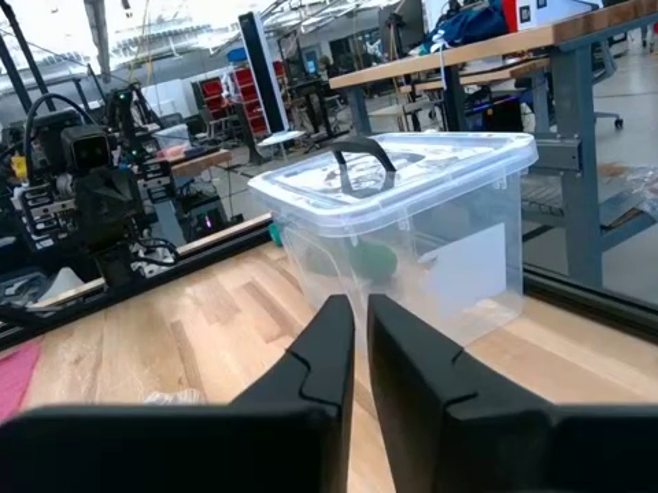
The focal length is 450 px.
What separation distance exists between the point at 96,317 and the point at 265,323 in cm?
29.3

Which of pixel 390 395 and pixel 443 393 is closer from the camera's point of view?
pixel 443 393

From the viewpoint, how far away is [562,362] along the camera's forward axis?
0.317m

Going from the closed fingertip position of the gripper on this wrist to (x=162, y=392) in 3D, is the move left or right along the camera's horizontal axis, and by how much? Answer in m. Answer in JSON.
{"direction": "left", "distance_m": 0.165}

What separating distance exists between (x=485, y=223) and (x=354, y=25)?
189.82 inches

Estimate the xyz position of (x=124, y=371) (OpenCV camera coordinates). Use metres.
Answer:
(-0.217, 0.133, 0.461)

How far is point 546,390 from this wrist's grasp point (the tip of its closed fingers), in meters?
0.248

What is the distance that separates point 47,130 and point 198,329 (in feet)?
1.057

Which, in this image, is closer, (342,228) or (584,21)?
(342,228)

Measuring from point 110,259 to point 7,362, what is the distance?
18.4cm

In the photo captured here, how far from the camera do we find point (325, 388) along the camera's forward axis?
0.062m

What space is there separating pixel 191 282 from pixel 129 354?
0.161m

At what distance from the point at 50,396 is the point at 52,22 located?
163.27 inches

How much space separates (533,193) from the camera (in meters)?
1.433

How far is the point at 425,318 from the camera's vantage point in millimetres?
348

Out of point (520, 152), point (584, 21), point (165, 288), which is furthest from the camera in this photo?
point (584, 21)

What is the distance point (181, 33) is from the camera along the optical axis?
4.111m

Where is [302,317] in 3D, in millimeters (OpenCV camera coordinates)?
(-29, 74, 467)

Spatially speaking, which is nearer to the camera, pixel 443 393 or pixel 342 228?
pixel 443 393

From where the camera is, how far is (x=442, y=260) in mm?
334

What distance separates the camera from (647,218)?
1.331 m

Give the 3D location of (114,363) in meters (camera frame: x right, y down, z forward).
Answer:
(-0.238, 0.130, 0.482)

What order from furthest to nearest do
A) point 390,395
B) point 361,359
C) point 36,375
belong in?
1. point 36,375
2. point 361,359
3. point 390,395

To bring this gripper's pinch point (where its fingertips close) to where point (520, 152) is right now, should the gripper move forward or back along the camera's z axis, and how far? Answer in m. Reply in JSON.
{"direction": "forward", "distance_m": 0.217}

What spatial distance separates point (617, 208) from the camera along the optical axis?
1.331m

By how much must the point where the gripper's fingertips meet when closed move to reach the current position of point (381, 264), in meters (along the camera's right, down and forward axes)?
(0.029, -0.005, 0.204)

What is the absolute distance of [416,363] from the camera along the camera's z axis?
0.234 ft
